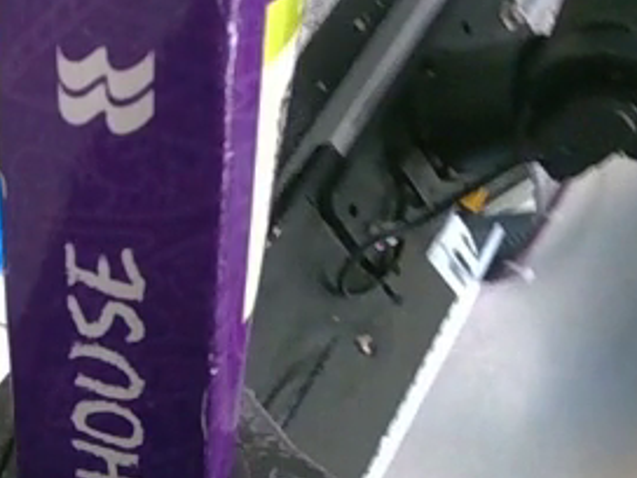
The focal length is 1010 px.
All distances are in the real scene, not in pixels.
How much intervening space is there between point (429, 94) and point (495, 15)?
0.095 metres

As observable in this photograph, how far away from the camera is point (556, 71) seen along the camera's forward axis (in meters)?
0.449

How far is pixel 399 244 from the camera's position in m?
0.520

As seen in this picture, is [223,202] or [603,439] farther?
[603,439]

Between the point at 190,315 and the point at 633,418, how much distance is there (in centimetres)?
64.2

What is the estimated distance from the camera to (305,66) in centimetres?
49.8

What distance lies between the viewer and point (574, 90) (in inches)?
17.72

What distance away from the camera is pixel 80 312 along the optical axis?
83 mm

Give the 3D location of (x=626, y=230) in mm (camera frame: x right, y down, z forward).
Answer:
(193, -5, 693)

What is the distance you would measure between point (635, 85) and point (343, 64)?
0.142 metres

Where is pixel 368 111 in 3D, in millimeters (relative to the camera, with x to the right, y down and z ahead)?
(22, -63, 514)

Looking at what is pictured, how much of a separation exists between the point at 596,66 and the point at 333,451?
0.204 meters

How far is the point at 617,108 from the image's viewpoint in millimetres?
439

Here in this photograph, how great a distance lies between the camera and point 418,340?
529 millimetres

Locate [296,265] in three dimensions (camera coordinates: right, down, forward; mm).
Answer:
(-12, 12, 473)

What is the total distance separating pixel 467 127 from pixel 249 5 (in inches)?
17.65

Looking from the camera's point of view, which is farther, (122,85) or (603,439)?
(603,439)

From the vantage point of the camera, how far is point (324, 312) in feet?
1.587

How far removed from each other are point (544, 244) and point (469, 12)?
0.478 feet

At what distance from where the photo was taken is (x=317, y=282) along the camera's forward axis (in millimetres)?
482
